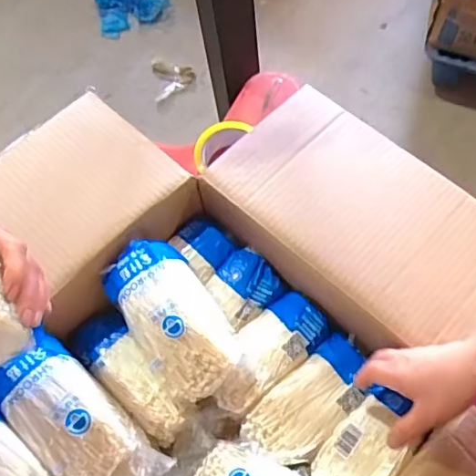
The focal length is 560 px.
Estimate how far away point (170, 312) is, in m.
0.571
